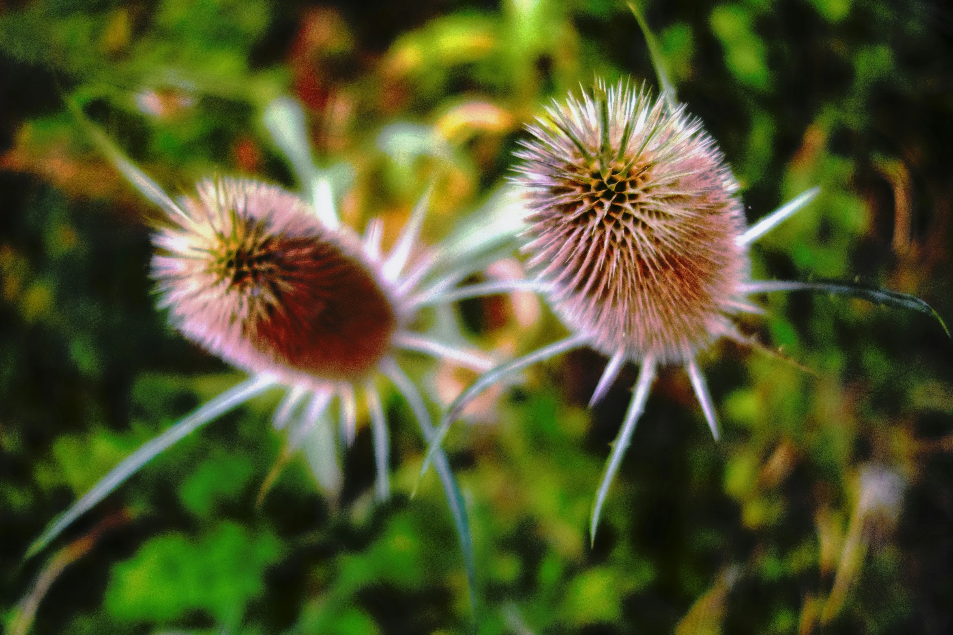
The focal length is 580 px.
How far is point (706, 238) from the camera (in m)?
0.108
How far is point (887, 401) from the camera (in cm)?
18.3
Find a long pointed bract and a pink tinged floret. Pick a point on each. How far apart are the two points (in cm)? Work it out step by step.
Long pointed bract: pixel (440, 469), depth: about 13.7 cm
Pink tinged floret: pixel (634, 225), depth: about 10.5 cm
Gap across the image: about 6.4 cm
Depth gap = 13.7 - 10.5 = 3.2 cm
Total distance = sqrt(gap across the image^2 + depth gap^2) = sqrt(6.4^2 + 3.2^2) = 7.2 cm
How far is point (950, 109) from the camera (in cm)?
17.8
